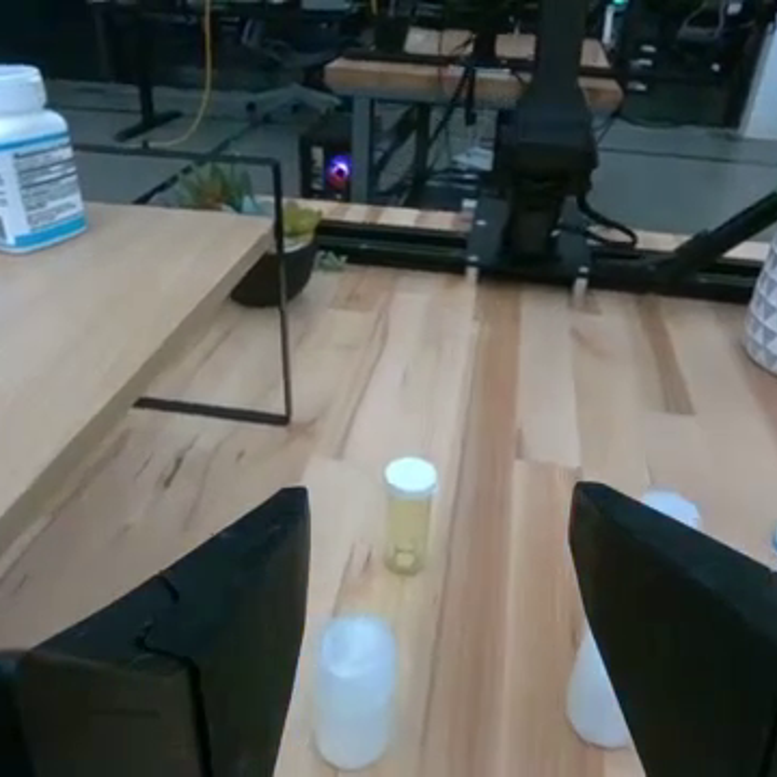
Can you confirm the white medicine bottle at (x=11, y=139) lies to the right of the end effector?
No
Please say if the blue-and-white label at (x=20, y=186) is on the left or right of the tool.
Going by the photo, left.
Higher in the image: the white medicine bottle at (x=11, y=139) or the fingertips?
In the image, the white medicine bottle at (x=11, y=139) appears higher than the fingertips.
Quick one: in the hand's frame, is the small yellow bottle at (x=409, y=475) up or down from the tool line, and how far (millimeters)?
You'd move 102 mm down.
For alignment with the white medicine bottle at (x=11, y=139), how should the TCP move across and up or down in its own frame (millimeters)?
It's 184 mm left and 58 mm up.
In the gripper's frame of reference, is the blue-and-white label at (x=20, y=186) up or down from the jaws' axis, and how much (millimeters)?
You'd move 36 mm up.
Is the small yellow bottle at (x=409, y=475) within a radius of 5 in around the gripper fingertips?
No
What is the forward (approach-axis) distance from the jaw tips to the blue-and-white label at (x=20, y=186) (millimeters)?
Looks like 258 mm.
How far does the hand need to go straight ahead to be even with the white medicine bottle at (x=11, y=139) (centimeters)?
Approximately 25.4 cm.
